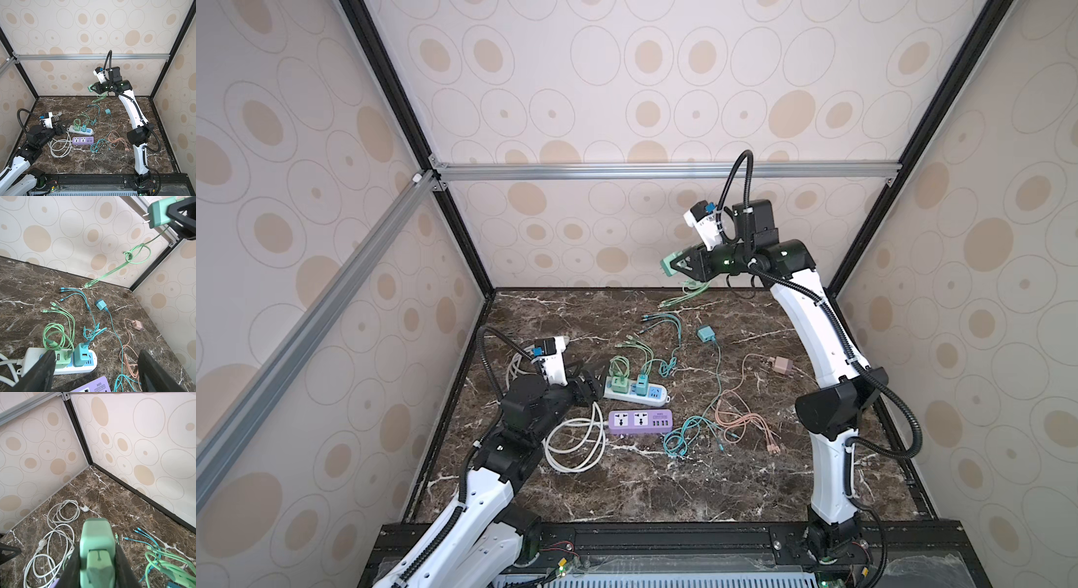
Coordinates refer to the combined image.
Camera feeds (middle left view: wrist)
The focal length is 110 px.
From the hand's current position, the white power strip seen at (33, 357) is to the left.
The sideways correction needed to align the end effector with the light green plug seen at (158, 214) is 12.7 centimeters right.
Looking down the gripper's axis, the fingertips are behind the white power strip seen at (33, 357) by 10.4 centimeters.
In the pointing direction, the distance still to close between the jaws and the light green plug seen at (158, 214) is 19.5 centimeters.
